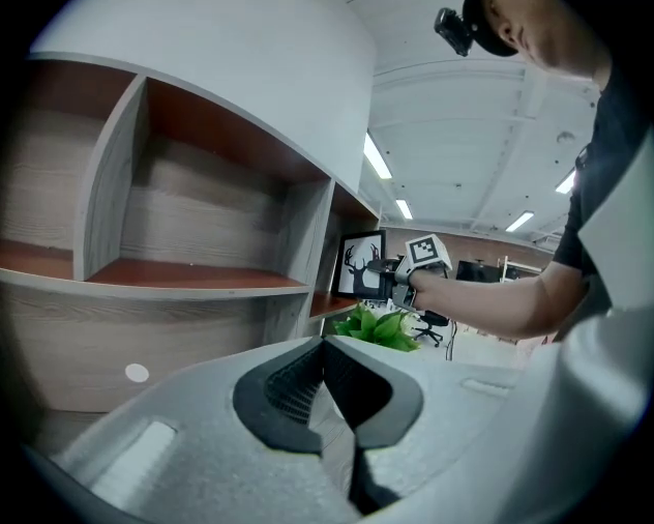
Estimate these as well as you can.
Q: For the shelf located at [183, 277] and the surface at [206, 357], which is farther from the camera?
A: the surface at [206, 357]
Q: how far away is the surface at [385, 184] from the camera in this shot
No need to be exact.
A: approx. 294 centimetres
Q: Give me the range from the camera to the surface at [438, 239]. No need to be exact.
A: approx. 29 centimetres
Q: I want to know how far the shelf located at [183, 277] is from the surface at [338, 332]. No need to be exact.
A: approx. 27 centimetres
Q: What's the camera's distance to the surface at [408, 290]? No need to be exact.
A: approx. 31 centimetres
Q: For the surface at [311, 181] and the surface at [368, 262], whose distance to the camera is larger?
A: the surface at [368, 262]
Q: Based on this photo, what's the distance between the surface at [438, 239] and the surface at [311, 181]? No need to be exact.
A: approx. 29 centimetres
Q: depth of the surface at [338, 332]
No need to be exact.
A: approx. 29 centimetres
